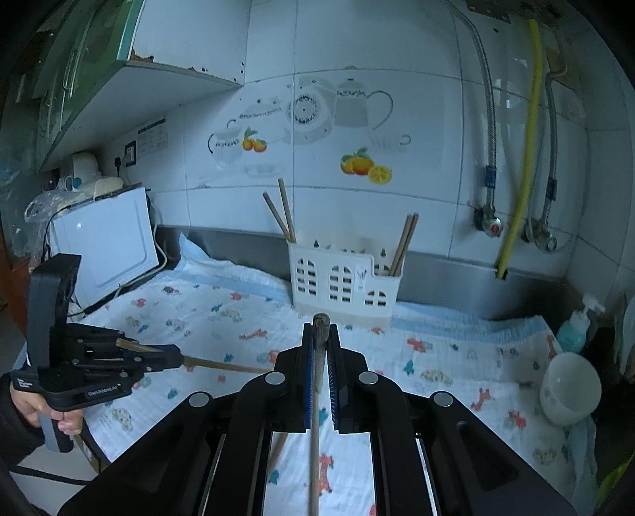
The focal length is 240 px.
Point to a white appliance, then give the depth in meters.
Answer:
(107, 246), 0.452 meters

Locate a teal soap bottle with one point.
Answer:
(576, 322)

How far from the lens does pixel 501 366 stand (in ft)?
0.984

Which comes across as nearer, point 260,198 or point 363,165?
point 363,165

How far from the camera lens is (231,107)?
44.7 cm

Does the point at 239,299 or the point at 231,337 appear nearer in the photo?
the point at 231,337

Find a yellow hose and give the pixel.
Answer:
(527, 160)

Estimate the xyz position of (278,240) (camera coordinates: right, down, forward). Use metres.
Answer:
(-0.083, -0.065, 0.528)

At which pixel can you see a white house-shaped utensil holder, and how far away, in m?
[341,278], 0.395 m

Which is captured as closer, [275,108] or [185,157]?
[275,108]

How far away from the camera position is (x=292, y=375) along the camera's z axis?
0.271ft

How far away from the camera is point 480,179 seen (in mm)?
356

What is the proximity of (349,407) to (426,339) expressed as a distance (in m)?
0.371

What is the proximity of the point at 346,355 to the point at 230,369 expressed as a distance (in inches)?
11.47

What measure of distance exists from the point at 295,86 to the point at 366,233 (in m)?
0.341

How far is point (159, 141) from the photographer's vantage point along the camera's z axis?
0.544 meters

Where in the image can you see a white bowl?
(570, 389)

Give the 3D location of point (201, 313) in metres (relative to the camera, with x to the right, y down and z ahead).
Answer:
(-0.229, 0.087, 0.444)

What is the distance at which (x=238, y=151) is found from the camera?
0.489 m

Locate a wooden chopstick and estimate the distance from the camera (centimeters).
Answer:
(222, 365), 33.3 centimeters

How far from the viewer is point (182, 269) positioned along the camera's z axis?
2.031 ft

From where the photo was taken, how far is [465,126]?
1.066 ft

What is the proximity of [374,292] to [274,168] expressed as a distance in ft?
1.068
